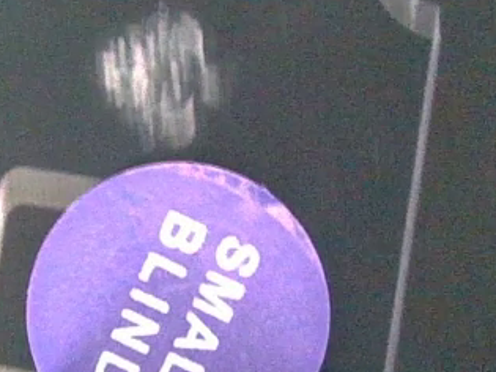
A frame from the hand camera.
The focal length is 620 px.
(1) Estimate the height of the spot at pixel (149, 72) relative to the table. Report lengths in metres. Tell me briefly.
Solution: Relative to the table, the height of the spot at pixel (149, 72) is 0.000 m.
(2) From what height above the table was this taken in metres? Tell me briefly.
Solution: The lens's height over the table is 0.099 m.
